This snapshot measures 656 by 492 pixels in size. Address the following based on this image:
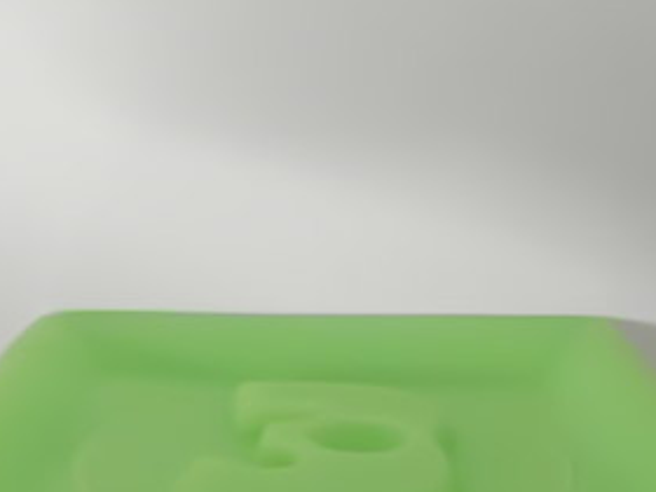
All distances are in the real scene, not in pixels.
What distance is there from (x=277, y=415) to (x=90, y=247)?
0.076 feet

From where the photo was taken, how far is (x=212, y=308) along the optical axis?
0.10m

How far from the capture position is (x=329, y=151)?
0.10 m

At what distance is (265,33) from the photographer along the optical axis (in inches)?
3.98

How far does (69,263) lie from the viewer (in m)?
0.10

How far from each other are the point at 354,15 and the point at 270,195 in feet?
0.05

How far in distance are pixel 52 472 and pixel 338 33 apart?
0.140ft

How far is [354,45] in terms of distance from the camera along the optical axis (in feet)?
0.33

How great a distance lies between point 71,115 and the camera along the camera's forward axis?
4.05 inches

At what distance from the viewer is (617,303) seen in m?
0.10

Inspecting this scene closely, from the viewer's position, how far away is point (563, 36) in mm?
101

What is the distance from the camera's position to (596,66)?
101 mm

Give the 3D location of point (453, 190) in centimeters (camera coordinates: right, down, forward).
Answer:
(1.1, -0.5, 10.3)

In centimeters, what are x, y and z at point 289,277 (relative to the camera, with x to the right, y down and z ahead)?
(-0.3, 0.3, 10.5)

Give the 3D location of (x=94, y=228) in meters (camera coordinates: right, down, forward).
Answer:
(-0.020, -0.001, 0.105)
